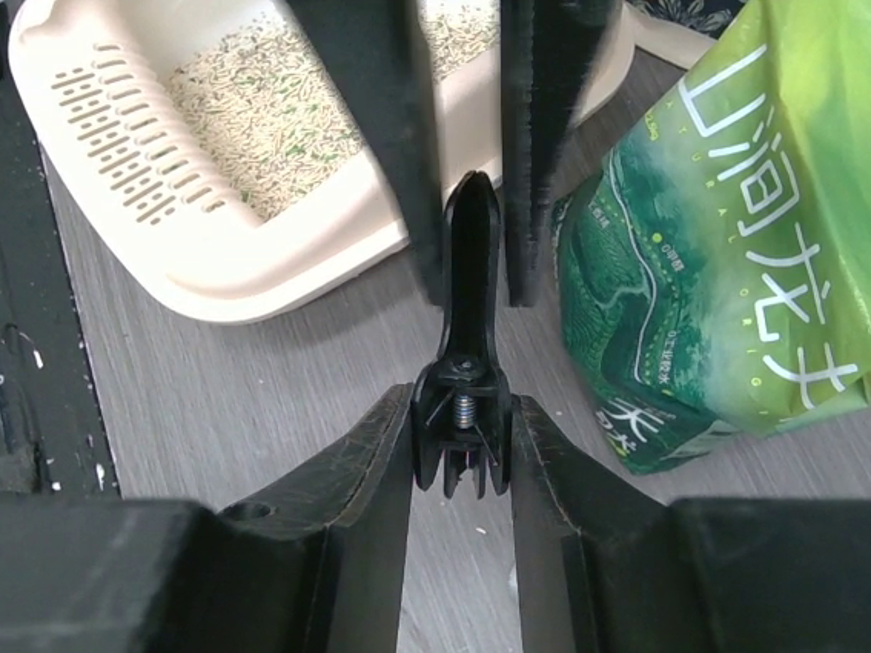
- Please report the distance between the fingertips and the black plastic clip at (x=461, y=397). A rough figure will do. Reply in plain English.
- The separation between the fingertips and the black plastic clip at (x=461, y=397) measures 1 centimetre.
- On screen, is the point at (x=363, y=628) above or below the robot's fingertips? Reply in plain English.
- The point at (x=363, y=628) appears below the robot's fingertips in the photo.
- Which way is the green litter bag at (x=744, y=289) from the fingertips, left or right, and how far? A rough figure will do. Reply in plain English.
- Measured sideways from the fingers, the position of the green litter bag at (x=744, y=289) is 12 centimetres to the right.
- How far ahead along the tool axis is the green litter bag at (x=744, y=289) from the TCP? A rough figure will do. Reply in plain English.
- To be level with the green litter bag at (x=744, y=289), the gripper must still advance 11 centimetres.
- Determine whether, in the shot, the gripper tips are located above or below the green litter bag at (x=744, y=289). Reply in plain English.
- The gripper tips appear below the green litter bag at (x=744, y=289) in the shot.
